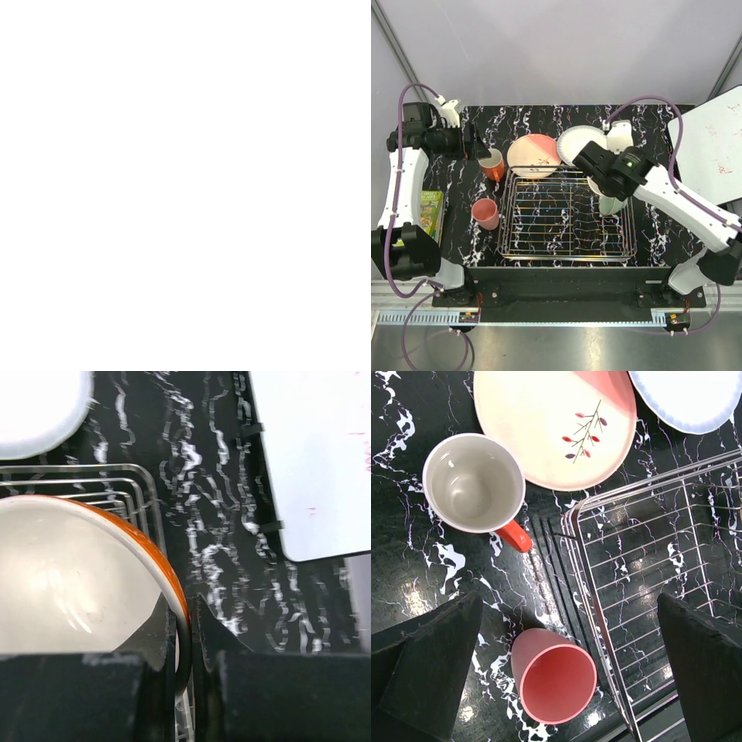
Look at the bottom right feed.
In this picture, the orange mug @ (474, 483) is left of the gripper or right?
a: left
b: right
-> a
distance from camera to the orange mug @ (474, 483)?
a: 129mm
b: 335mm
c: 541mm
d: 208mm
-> b
